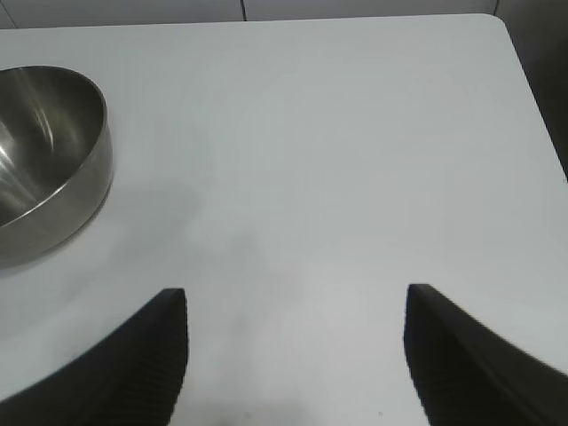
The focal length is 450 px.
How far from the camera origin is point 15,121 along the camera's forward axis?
45.4 centimetres

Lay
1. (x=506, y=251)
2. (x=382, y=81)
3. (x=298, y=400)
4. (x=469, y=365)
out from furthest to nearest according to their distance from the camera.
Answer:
(x=382, y=81) > (x=506, y=251) > (x=298, y=400) > (x=469, y=365)

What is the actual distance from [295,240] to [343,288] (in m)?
0.061

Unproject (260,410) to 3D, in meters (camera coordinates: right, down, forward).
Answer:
(-0.018, 0.138, 0.304)

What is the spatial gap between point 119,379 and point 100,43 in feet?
2.050

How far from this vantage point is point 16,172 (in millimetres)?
451

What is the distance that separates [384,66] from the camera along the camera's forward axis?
1.840ft

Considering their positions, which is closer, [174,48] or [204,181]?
[204,181]

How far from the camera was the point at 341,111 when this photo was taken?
0.507m

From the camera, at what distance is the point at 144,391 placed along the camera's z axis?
9.1 cm

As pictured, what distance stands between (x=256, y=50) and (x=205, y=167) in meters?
0.218

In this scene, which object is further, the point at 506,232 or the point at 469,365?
the point at 506,232

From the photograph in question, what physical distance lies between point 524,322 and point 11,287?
40.0cm

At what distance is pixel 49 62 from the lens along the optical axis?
58.5 centimetres

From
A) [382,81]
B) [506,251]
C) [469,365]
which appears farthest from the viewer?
[382,81]

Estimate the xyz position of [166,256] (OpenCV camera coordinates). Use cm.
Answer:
(-10.2, 4.6, 38.6)

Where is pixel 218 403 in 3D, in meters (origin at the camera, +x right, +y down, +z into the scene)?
(-0.046, 0.135, 0.308)

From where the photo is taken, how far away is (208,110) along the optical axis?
51.5 cm

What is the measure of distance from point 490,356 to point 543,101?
0.762 m

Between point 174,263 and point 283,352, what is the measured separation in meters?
0.121

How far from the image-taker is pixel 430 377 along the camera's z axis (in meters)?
0.104

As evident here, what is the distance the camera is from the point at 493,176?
1.433 ft

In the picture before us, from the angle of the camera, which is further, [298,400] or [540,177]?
[540,177]
